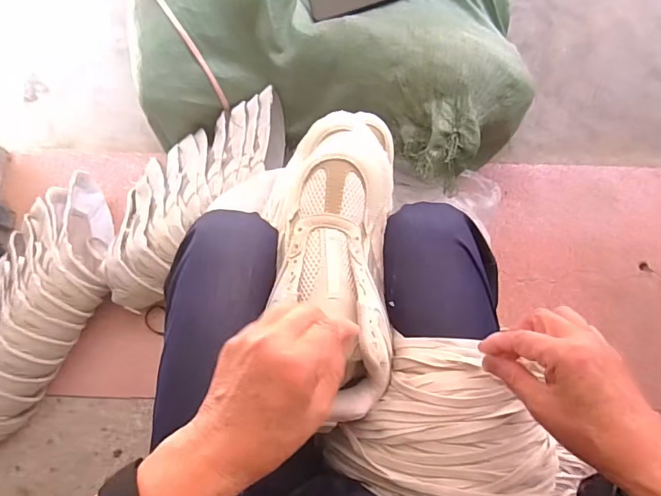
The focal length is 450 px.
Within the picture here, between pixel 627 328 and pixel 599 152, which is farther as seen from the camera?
pixel 599 152

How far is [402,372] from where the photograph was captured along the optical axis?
14.75 inches

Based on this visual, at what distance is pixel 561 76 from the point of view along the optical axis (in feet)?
3.49

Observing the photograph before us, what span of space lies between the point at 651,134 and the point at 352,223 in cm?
98.9

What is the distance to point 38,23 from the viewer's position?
1435 mm

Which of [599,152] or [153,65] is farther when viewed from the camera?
[599,152]

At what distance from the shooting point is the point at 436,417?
1.122ft

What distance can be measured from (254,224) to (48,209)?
573 mm

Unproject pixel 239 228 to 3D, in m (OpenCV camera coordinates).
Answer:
(-0.079, -0.016, 0.402)

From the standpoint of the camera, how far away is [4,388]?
0.72 m

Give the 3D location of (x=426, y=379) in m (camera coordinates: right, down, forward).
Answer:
(0.077, 0.107, 0.355)

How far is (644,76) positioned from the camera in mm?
1072

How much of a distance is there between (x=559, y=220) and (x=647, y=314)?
25.2 centimetres

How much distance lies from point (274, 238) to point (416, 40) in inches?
16.52

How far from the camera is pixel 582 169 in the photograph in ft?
3.17

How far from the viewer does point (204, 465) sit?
0.782ft

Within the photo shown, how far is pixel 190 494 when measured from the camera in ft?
0.76

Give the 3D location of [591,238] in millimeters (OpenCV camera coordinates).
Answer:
(536, -17, 909)

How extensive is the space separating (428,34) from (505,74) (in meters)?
0.14

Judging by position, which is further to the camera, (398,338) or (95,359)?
(95,359)

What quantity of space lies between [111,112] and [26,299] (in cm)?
44.4

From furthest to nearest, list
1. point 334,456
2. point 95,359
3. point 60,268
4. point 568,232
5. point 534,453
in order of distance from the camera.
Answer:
point 568,232
point 95,359
point 60,268
point 334,456
point 534,453

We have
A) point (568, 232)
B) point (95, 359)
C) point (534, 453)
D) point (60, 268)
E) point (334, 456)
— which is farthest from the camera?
point (568, 232)
